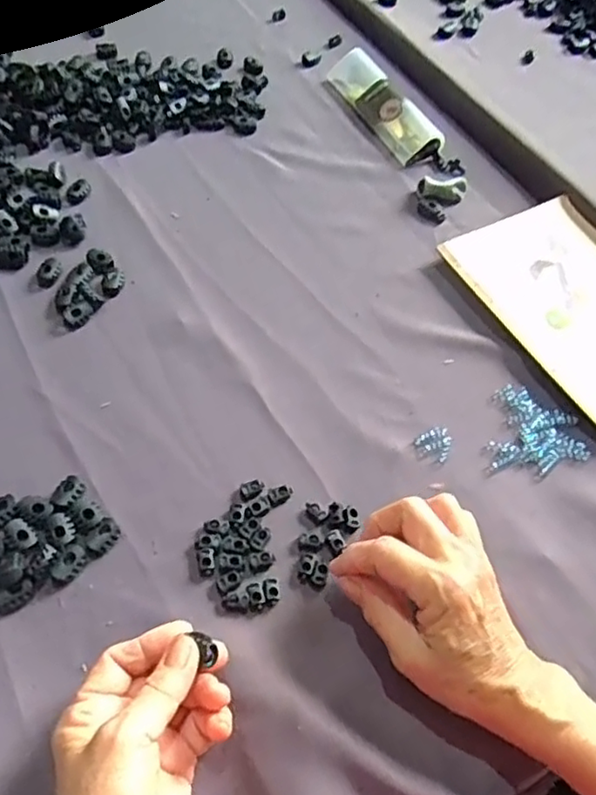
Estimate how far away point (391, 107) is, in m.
0.613
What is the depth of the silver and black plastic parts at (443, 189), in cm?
57.5
